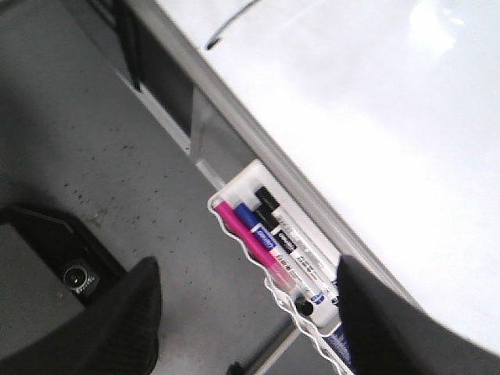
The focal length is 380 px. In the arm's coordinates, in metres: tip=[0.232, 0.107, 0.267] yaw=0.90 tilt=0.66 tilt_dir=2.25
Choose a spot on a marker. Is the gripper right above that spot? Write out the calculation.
Marker: at (305, 283)
Going straight down, the gripper lands at: (196, 291)
Error right in the image ≈ 0.108 m
Error up in the image ≈ 0.004 m
Image right, in the arm's axes = (cos(yaw), sin(yaw)) = (cos(0.90), sin(0.90)) = (0.622, 0.783)
Image up, in the arm's axes = (-sin(yaw), cos(yaw)) = (-0.783, 0.622)
Move = error right × image right + error up × image up = 0.108 × (0.622, 0.783) + 0.004 × (-0.783, 0.622) = (0.064, 0.087) m
New position = tip + move = (0.232, 0.107) + (0.064, 0.087) = (0.296, 0.194) m
Distance to move = √(0.064² + 0.087²) = 0.108 m
Lined up (within 0.02 m)? 0.108 ≥ 0.02, so no
